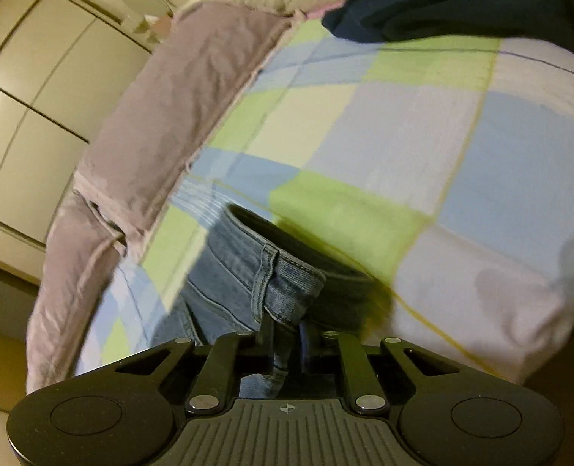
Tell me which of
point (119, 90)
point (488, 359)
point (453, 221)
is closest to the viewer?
point (488, 359)

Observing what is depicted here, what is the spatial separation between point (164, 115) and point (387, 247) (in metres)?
0.639

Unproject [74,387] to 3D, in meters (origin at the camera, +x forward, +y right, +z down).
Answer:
(0.049, -0.055, 0.038)

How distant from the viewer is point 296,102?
1.372 ft

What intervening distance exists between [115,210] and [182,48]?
489mm

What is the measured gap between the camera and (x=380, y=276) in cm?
19.0

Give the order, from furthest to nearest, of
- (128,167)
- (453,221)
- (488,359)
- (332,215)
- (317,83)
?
(128,167) → (317,83) → (332,215) → (453,221) → (488,359)

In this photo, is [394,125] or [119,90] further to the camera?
[119,90]

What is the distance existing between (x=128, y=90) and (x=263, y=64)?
43.3 centimetres

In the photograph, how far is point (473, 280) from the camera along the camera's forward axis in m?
0.148

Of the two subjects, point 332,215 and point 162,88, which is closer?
point 332,215

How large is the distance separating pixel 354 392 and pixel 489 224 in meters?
0.162

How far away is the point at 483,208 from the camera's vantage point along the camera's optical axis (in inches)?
6.45

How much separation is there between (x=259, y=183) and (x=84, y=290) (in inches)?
24.38

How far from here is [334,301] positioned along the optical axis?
0.157m

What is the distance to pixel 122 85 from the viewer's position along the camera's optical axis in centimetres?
169.8

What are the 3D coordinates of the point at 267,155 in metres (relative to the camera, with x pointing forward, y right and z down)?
(0.398, -0.029, -0.112)

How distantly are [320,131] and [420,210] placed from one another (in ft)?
0.623

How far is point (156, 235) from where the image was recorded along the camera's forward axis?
563 millimetres

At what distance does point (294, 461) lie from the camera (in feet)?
0.125

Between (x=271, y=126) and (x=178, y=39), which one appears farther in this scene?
(x=178, y=39)

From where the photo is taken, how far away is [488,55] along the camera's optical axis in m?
0.200

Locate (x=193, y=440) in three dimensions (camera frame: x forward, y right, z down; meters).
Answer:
(0.042, -0.019, 0.040)
